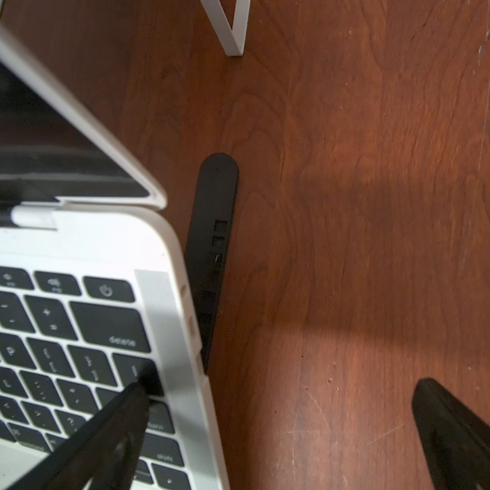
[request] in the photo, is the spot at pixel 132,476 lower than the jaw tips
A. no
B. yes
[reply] B
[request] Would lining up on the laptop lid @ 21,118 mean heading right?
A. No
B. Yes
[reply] A
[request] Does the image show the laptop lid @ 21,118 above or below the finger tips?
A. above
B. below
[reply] A
